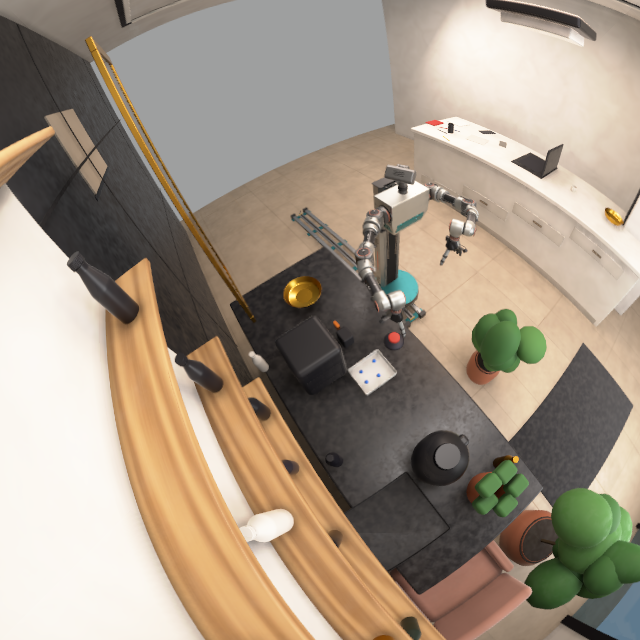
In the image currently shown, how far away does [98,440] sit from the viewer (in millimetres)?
299

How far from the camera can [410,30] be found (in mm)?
2688

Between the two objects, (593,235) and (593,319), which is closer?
(593,235)

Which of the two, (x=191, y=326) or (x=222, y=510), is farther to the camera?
(x=191, y=326)

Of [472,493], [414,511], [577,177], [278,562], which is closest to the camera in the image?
[278,562]

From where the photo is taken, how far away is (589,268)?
188.4 centimetres

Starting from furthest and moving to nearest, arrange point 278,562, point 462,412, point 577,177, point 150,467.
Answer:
point 577,177
point 462,412
point 278,562
point 150,467

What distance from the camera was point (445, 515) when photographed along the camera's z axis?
104.7 centimetres

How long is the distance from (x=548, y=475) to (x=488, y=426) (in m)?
1.305

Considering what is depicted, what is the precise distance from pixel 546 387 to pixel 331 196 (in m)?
3.684

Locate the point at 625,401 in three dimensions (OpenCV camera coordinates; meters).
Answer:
(3.158, 0.843, 1.566)

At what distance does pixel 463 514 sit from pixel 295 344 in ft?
4.002

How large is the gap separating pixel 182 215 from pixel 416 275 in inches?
99.84

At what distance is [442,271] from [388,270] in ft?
2.807

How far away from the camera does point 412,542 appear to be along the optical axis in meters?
1.007

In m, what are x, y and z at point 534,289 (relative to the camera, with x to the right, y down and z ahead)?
(2.390, -0.340, 2.488)

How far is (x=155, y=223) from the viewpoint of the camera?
6.840ft

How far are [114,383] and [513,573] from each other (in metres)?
2.822

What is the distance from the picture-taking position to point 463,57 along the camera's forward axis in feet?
8.055

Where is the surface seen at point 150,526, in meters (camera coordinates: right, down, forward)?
(-0.238, 0.290, 0.268)

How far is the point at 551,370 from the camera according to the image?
6.610 ft

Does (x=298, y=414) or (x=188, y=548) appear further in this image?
(x=298, y=414)

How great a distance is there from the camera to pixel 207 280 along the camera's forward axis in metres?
3.443
